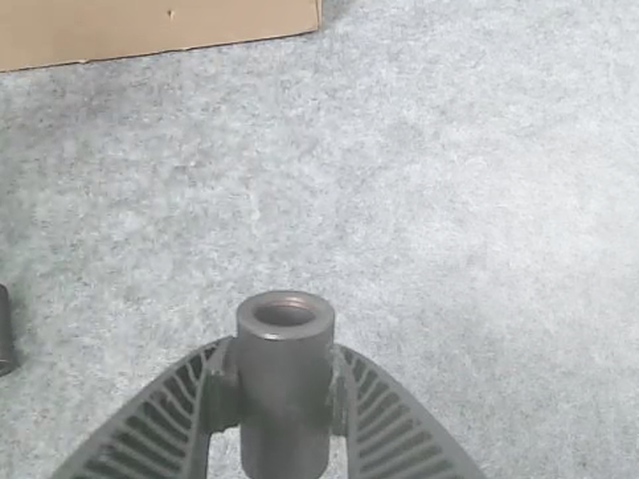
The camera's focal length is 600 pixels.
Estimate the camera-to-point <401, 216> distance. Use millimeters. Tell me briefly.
Estimated at 247 millimetres.

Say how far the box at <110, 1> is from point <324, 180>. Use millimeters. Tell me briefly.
Approximately 122 millimetres.

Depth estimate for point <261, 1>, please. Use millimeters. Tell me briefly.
270 millimetres or so.

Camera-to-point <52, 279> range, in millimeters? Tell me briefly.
Looks like 243 millimetres.

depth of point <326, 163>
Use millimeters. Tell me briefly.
I'd say 260 millimetres.

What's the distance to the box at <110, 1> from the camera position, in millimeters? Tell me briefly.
Roughly 263 millimetres.

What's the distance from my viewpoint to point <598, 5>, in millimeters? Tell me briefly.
Somewhere near 288 millimetres.

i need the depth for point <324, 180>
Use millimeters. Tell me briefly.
Somewhere near 256 millimetres.

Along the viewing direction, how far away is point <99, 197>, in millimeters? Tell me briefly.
It's 259 millimetres away.

